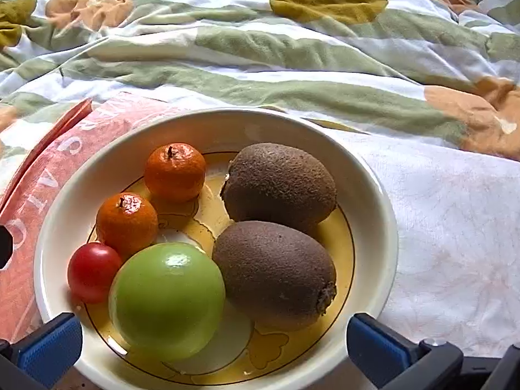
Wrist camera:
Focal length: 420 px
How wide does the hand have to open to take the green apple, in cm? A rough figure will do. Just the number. 5
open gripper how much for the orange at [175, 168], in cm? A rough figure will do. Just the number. 4
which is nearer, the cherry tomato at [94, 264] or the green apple green apple
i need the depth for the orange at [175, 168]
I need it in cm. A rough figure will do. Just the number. 25
